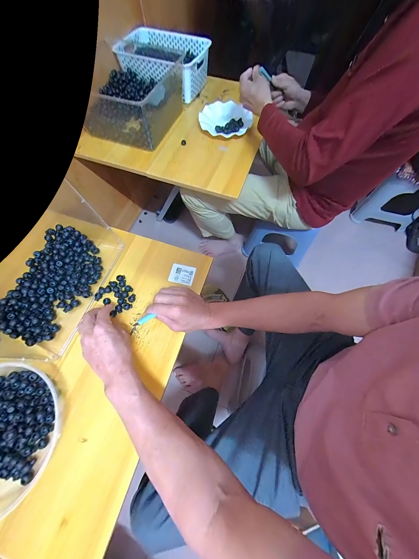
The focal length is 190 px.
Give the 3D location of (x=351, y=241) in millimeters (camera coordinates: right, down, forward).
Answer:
(874, -231, 1189)

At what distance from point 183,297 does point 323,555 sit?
13.49 inches

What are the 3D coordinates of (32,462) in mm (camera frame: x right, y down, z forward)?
(-305, 315, 332)

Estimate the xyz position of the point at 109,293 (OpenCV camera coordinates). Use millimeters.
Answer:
(-237, 33, 458)

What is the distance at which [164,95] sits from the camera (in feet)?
2.303

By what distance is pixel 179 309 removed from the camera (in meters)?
0.372

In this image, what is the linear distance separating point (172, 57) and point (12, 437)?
1.139 meters

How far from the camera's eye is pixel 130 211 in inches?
41.85

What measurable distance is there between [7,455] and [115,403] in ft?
0.737

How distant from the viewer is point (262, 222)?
31.33 inches

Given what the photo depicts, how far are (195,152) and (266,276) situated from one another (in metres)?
0.472

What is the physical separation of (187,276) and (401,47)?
20.81 inches

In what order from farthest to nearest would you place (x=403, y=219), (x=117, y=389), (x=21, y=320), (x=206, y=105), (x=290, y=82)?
(x=403, y=219) > (x=206, y=105) > (x=290, y=82) > (x=21, y=320) > (x=117, y=389)

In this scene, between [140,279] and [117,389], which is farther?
[140,279]

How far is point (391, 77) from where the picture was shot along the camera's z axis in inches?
14.34

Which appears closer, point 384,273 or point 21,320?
point 21,320

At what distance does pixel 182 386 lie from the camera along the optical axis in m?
0.821

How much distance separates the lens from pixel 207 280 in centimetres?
104.1

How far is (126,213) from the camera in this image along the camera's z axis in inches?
41.44

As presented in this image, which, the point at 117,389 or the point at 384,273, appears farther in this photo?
the point at 384,273

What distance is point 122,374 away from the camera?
31.5cm

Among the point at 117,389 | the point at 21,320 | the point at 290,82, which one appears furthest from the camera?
the point at 290,82

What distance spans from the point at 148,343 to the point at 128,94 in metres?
0.863
